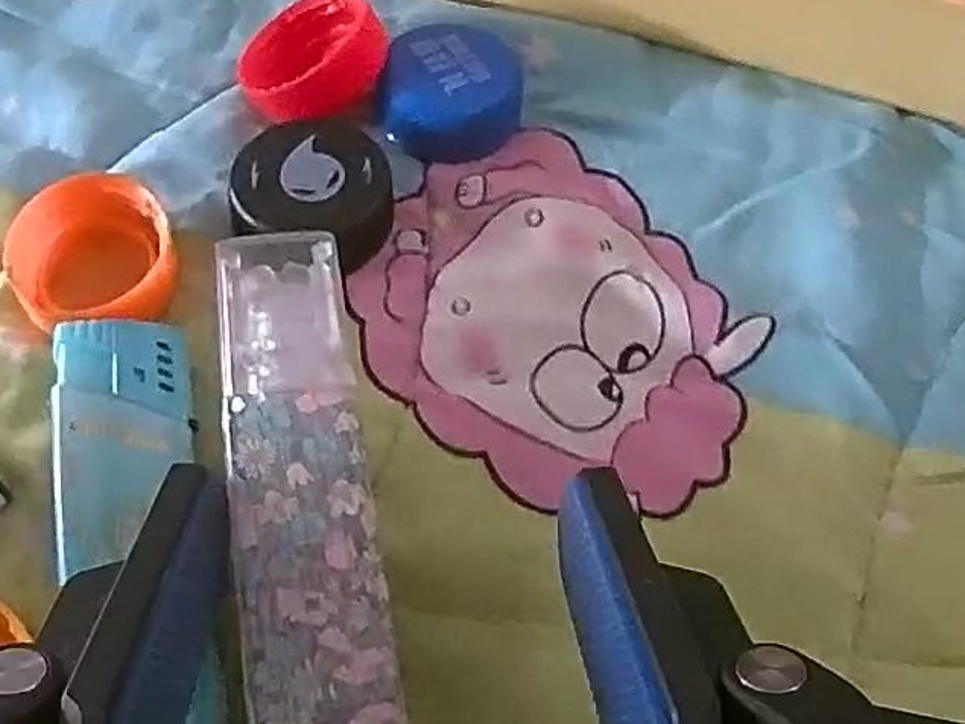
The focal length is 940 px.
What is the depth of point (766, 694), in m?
0.073
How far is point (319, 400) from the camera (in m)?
0.129
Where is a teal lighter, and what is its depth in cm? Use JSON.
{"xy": [117, 409], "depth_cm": 13.7}
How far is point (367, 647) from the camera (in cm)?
10.8
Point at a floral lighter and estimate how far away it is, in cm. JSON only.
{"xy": [321, 670], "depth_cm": 10.6}
